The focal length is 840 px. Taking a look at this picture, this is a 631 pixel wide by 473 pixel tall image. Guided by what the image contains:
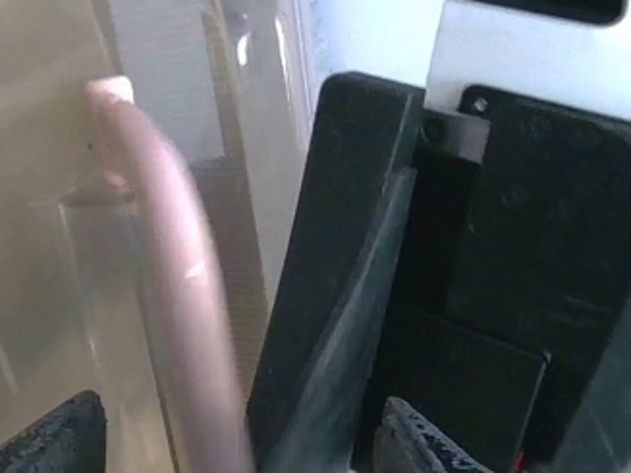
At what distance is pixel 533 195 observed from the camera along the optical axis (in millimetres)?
172

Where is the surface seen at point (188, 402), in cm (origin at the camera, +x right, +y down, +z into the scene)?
(-2.3, 3.0, 14.7)

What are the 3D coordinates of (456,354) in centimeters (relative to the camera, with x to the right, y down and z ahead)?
(3.0, 2.6, 18.0)

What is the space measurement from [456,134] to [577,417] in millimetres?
65

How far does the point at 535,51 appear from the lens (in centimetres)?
18.0

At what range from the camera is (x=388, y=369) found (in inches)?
7.37

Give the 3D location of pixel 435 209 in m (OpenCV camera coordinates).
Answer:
(0.026, -0.005, 0.184)

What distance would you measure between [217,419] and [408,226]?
0.213ft

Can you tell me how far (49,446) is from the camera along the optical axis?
0.11m

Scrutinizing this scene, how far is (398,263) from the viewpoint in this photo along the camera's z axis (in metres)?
0.19

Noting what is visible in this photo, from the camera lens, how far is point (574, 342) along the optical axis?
166 mm

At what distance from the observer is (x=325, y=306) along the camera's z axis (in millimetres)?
170

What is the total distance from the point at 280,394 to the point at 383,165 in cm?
5.1

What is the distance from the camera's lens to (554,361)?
0.553ft

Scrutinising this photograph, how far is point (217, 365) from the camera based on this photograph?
14.9 centimetres
